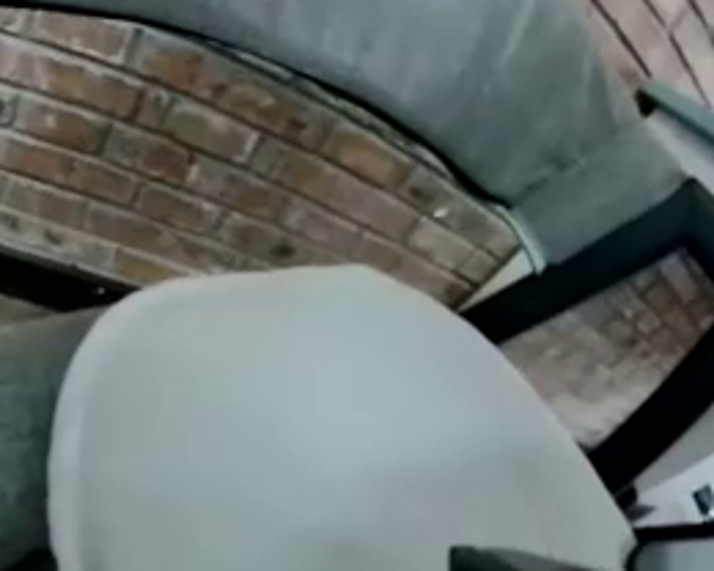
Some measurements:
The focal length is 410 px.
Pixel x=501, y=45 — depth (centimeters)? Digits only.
25
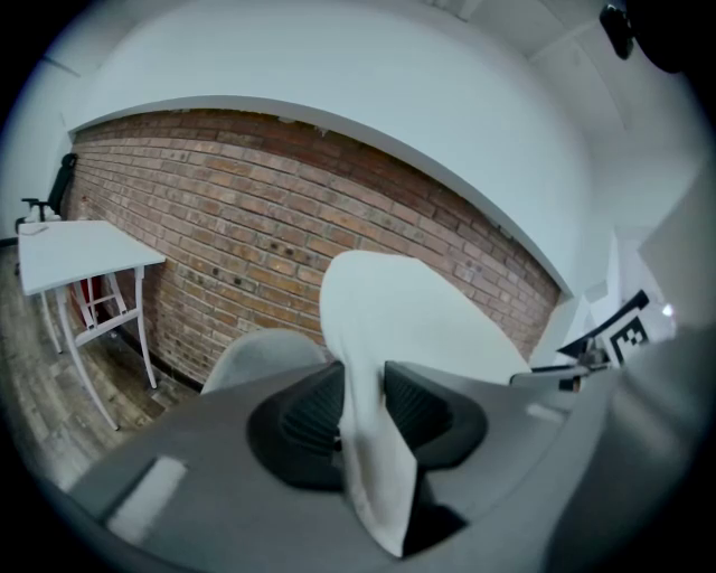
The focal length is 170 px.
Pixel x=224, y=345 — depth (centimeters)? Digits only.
62
